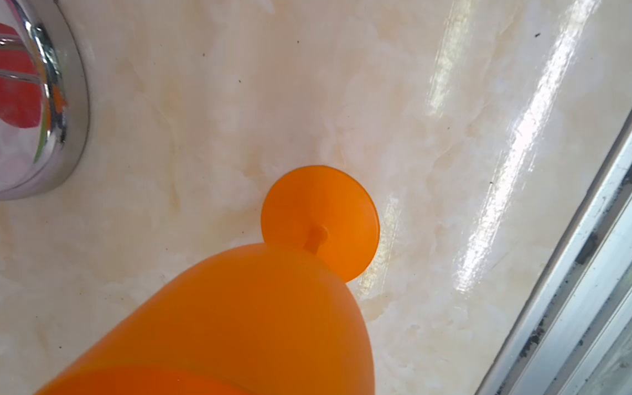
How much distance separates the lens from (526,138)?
193 millimetres

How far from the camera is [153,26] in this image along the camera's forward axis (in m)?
0.22

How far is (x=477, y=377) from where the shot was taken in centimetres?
24.0

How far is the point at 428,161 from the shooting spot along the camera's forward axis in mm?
208

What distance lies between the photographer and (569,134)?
18.8 centimetres

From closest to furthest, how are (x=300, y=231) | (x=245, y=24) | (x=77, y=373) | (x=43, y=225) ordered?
(x=77, y=373), (x=245, y=24), (x=300, y=231), (x=43, y=225)

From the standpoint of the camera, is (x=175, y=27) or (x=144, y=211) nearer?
(x=175, y=27)

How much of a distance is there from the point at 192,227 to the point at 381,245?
0.12 meters

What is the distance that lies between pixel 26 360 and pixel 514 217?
0.40 meters

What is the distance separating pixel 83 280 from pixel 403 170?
0.799ft

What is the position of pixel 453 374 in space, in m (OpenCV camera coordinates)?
(0.098, 0.118, 0.244)

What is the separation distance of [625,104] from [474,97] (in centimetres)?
7.4

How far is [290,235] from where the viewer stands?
0.775ft

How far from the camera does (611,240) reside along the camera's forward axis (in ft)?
0.65

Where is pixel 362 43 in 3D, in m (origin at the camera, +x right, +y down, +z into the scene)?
(0.025, -0.072, 0.199)

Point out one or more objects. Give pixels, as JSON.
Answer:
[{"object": "orange wine glass", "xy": [206, 364]}]

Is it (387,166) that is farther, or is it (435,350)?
(435,350)

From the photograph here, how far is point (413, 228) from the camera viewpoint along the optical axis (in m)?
0.22
